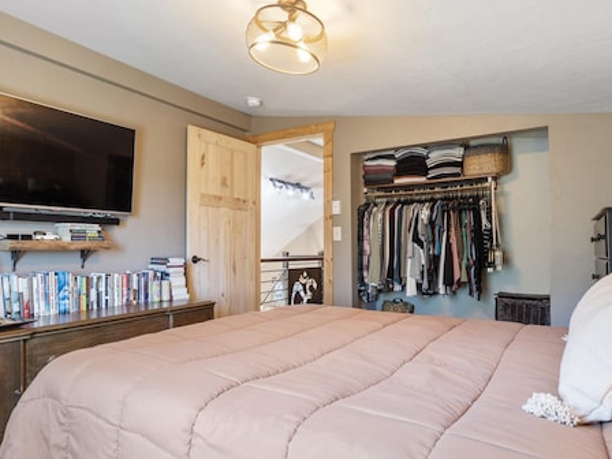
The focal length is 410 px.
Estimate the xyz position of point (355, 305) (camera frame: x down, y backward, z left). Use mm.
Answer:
(721, -3817, -474)

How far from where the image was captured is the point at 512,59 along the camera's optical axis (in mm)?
2293

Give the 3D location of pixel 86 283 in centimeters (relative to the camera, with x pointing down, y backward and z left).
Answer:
(35, -266, 142)

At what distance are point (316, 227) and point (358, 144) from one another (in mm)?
4866

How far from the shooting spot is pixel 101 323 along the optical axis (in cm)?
237

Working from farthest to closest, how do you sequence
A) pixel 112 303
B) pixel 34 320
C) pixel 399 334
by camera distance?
1. pixel 112 303
2. pixel 34 320
3. pixel 399 334

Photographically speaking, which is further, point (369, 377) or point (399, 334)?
point (399, 334)

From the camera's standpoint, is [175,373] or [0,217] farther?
[0,217]

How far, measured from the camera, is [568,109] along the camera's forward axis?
2.88 meters

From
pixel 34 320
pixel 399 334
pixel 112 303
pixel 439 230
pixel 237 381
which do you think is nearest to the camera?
pixel 237 381

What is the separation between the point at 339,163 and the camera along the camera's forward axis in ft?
12.8

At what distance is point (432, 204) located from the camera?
3655mm

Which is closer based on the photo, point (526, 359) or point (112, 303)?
point (526, 359)

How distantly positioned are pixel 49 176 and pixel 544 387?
112 inches

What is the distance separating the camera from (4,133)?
2.42m

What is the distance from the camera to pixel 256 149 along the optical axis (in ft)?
13.8

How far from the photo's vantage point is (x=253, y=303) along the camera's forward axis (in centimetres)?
410

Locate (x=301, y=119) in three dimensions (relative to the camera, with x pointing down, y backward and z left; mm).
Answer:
(-1054, -4017, 42)

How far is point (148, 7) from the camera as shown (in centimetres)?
229

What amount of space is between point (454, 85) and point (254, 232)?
7.57 feet

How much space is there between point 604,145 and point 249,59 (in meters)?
2.52

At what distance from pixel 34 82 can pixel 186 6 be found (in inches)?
47.3

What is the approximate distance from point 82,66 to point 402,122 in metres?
2.49
